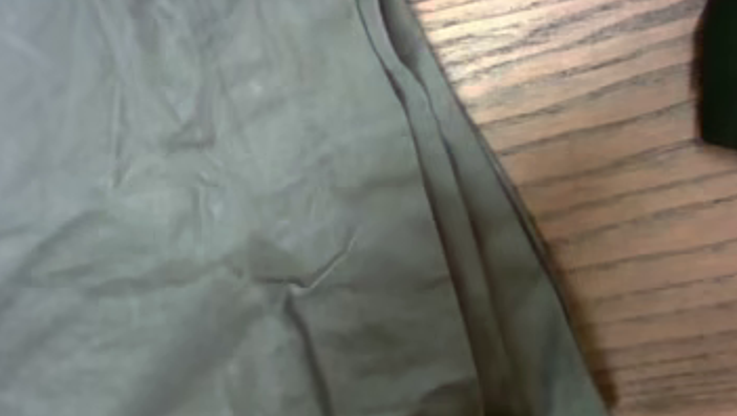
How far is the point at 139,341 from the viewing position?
24.2 cm

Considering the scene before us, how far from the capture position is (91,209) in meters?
0.240

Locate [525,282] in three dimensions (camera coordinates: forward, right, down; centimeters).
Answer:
(21.0, 4.9, 2.3)

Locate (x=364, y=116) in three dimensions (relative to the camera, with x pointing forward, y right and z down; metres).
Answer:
(0.215, -0.001, -0.028)

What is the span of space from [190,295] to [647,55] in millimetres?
164

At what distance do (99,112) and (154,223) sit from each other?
4.2 cm

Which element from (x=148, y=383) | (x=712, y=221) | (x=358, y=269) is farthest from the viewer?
(x=148, y=383)

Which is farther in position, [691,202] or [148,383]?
[148,383]

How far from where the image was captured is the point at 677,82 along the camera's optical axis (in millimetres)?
195

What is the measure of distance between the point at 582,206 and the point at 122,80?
0.154 metres

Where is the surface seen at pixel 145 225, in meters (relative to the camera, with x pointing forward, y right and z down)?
(0.236, -0.077, 0.006)

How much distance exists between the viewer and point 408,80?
21.1 centimetres

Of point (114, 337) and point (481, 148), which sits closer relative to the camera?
point (481, 148)

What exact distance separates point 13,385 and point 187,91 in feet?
0.446

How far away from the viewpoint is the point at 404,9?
0.208m

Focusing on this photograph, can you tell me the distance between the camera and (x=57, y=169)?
240 mm

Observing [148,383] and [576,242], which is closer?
[576,242]

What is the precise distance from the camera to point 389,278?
0.719 ft

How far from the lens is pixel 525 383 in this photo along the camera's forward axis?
0.213 meters

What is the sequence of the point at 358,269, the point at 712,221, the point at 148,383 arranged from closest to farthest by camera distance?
the point at 712,221
the point at 358,269
the point at 148,383

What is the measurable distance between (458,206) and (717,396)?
0.097m

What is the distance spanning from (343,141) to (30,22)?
0.383 ft

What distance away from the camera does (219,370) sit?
237 millimetres
